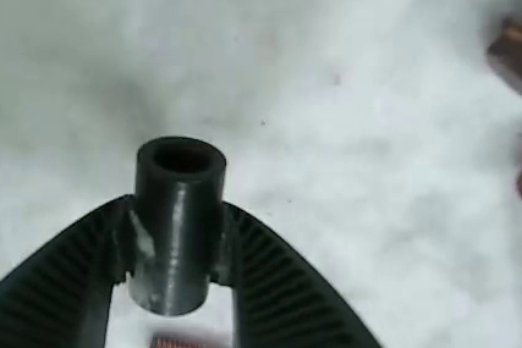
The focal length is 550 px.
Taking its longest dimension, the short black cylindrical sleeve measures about 4 centimeters.
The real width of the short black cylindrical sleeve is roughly 2 centimeters.
